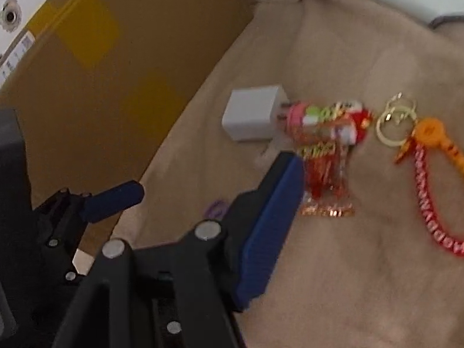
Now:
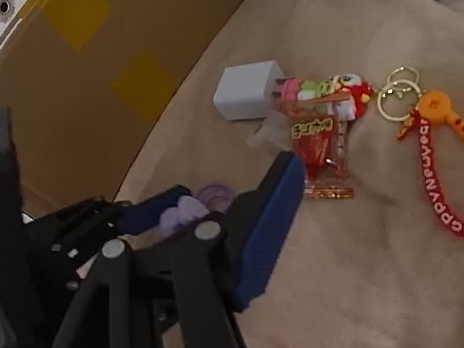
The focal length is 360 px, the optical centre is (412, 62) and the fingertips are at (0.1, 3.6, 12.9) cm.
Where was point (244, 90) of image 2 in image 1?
[250, 113]
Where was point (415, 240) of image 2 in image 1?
[410, 255]
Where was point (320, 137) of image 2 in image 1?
[323, 160]
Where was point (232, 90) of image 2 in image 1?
[239, 112]
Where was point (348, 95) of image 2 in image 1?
[350, 121]
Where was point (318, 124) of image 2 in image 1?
[321, 148]
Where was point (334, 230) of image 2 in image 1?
[335, 245]
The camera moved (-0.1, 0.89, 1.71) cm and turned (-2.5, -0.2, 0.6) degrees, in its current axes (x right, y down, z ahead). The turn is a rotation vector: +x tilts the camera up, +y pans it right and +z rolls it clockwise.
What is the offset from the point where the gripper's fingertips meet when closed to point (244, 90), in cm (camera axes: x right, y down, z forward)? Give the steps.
Match in image 1: (250, 113)
Lens distortion: too large to triangulate
Estimated depth: about 23.7 cm
Right of the camera: about -12.0 cm
Down from the camera: about 2.0 cm
From the fingertips = (right, down, depth) - fingertips = (-12.0, 2.0, 23.7) - (0.1, 3.6, 12.9) = (-12.1, -1.6, 10.8) cm
Would the fingertips close on that exact spot? no
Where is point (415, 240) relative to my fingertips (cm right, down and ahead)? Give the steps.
Match in image 1: (410, 255)
Lens distortion: too large to triangulate
Estimated depth: about 16.7 cm
Right of the camera: about 0.1 cm
Down from the camera: about 9.0 cm
From the fingertips = (right, down, depth) - fingertips = (0.1, 9.0, 16.7) - (0.1, 3.6, 12.9) = (0.0, 5.4, 3.8) cm
Would the fingertips close on that exact spot? no
